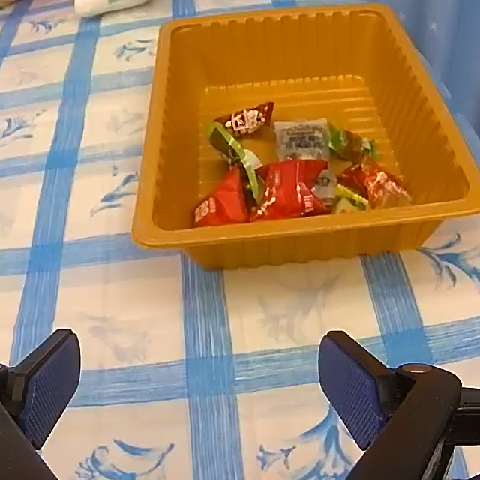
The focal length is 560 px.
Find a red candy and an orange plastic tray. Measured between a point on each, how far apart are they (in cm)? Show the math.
Red candy: pixel (286, 180), depth ≈ 36.3 cm
Orange plastic tray: pixel (344, 65), depth ≈ 52.0 cm
Difference across the image ≈ 14.6 cm
Depth difference = 52.0 - 36.3 = 15.7 cm
Total distance = √(difference across the image² + depth difference²) = √(14.6² + 15.7²) = 21.4 cm
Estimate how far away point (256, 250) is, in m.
0.35
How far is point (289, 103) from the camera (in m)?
0.51
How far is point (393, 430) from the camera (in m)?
0.07
